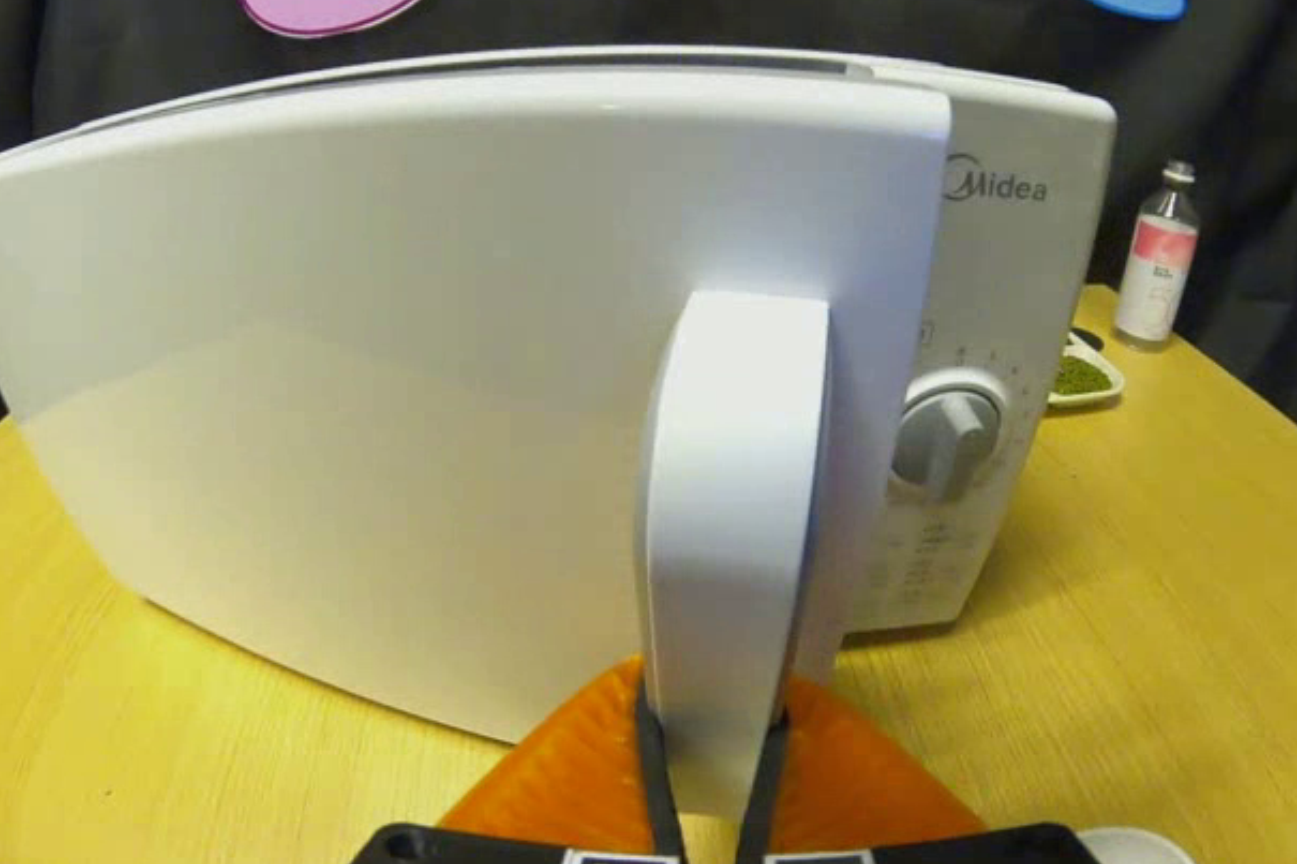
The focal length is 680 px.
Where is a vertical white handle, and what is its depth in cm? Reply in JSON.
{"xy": [729, 474], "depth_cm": 8.5}
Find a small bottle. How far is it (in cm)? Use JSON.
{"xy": [1169, 224], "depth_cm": 46.7}
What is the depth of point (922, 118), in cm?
8.6
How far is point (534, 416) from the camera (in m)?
0.117
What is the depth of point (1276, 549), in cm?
29.7
